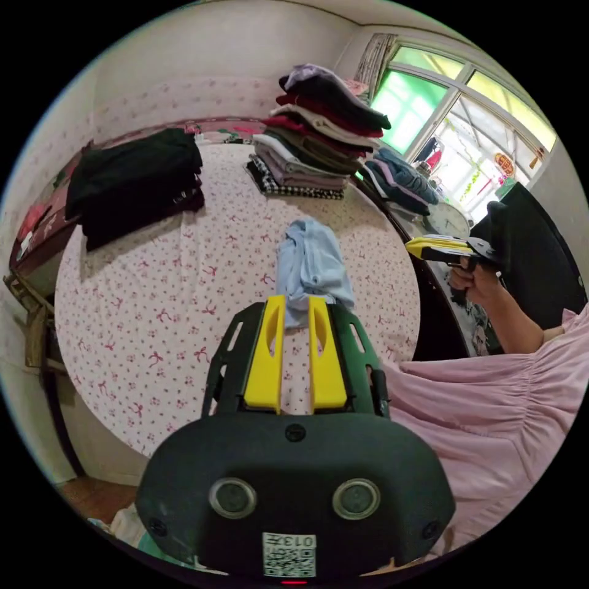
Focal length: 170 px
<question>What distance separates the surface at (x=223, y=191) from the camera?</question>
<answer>It's roughly 43.6 centimeters from the lens.</answer>
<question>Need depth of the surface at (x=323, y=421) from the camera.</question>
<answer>Around 4.9 centimeters.</answer>
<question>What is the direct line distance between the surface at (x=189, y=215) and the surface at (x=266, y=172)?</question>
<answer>Roughly 28.6 centimeters.</answer>
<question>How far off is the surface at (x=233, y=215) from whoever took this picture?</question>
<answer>40.2 centimeters or so.</answer>
